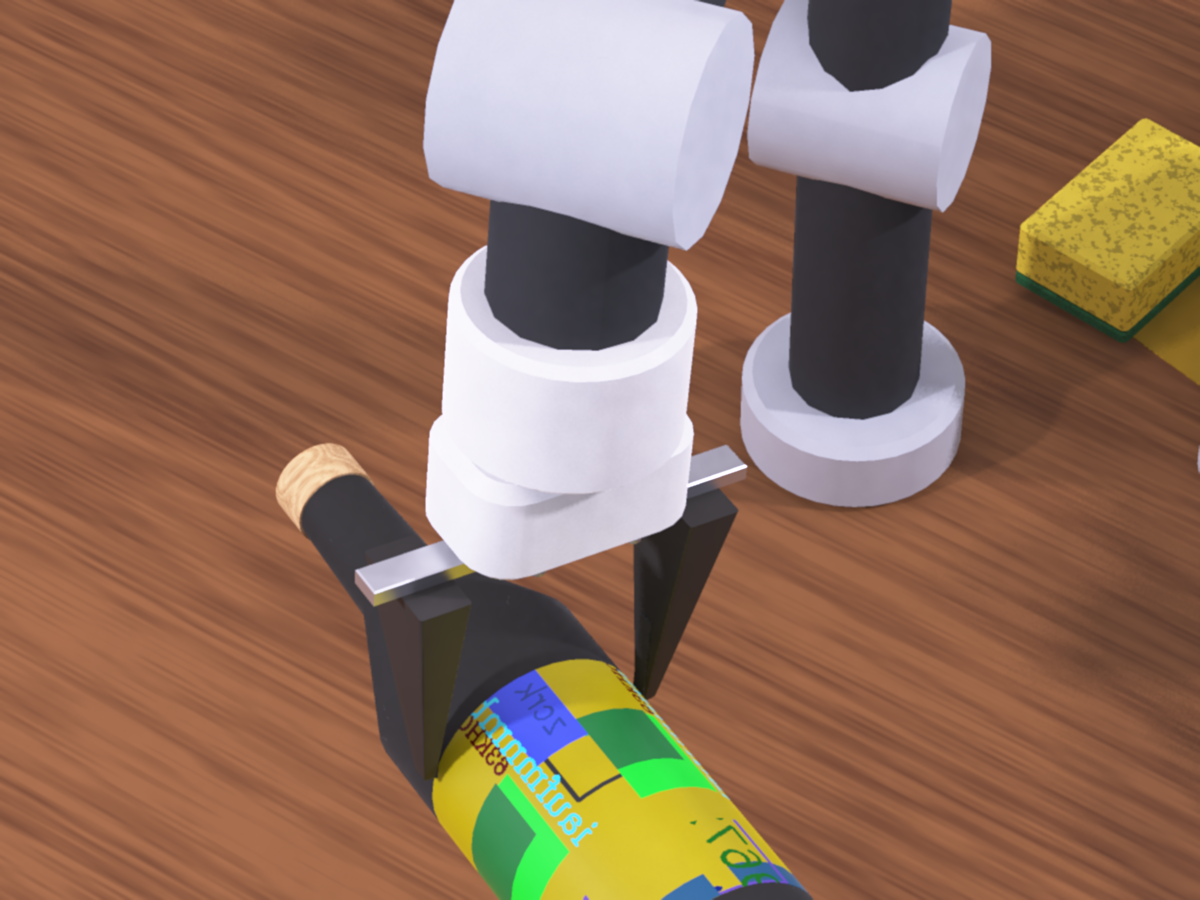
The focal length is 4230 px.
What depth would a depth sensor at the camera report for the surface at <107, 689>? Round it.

164 cm

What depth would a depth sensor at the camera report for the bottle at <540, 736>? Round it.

132 cm

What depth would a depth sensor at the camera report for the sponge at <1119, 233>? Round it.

176 cm

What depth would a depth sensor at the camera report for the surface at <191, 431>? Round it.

173 cm

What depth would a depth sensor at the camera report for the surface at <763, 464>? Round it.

171 cm

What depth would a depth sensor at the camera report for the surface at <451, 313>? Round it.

124 cm

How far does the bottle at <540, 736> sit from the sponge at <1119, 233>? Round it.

53 cm

